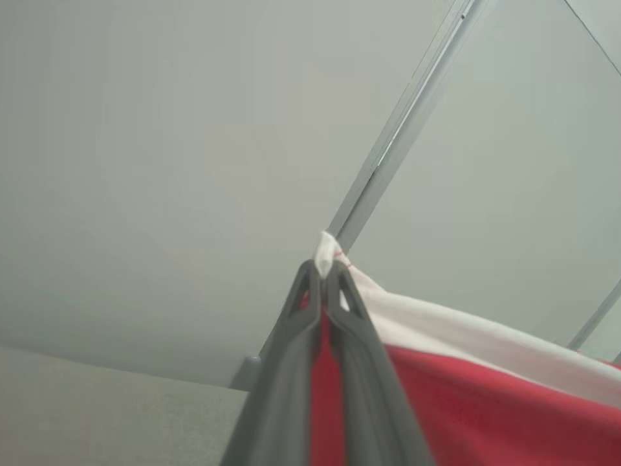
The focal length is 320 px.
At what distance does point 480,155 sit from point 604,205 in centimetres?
48.0

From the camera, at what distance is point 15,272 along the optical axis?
1.775 ft

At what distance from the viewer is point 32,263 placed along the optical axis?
54.4 cm

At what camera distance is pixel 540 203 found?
0.769 meters

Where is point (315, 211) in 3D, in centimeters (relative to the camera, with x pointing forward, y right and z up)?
(64.2, 1.2, 4.1)

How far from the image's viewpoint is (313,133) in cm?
58.8

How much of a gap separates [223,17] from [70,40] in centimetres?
21.6

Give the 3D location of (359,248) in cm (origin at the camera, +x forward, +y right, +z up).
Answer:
(69.8, 11.0, -3.5)

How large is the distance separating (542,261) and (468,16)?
0.655 m

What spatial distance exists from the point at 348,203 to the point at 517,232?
478mm

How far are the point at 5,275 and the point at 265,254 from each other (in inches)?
17.24

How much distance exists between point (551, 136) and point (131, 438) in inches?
37.08

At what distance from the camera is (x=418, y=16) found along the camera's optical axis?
0.561m

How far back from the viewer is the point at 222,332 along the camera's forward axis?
0.679m

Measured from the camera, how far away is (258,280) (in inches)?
26.03

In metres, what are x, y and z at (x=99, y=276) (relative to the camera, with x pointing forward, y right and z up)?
(0.579, -0.376, -0.079)

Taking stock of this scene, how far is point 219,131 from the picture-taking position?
1.808ft

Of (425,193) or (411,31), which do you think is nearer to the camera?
(411,31)

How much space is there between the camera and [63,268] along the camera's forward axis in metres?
0.559

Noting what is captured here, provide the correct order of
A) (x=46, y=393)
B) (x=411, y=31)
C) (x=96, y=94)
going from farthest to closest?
(x=411, y=31)
(x=96, y=94)
(x=46, y=393)

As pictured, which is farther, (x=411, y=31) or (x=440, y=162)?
(x=440, y=162)

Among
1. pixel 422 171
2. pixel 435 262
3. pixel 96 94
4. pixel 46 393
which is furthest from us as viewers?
pixel 435 262

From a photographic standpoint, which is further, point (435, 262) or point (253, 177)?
point (435, 262)
